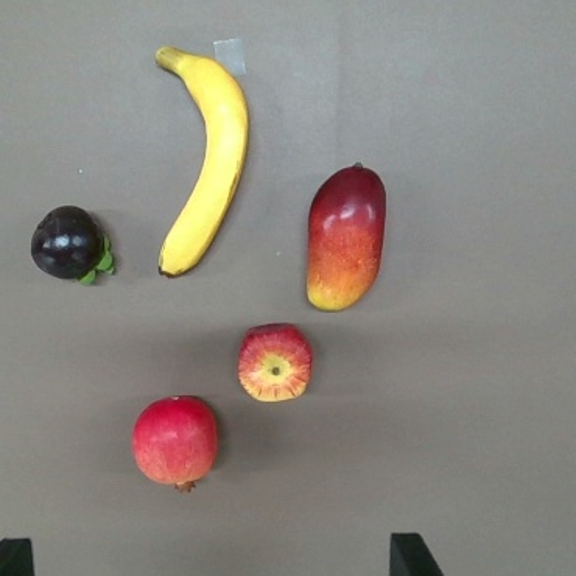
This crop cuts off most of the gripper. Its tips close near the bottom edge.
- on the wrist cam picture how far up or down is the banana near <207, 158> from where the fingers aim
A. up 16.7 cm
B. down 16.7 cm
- A. up 16.7 cm
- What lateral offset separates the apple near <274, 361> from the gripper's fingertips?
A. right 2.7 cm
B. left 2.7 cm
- A. right 2.7 cm
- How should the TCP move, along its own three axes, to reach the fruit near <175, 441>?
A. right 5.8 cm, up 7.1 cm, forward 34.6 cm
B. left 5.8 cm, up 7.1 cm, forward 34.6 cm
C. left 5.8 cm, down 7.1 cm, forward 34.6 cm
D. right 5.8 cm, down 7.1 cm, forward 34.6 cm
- C. left 5.8 cm, down 7.1 cm, forward 34.6 cm
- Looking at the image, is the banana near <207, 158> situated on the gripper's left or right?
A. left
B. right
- A. left
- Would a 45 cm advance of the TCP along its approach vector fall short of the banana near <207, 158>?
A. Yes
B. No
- B. No
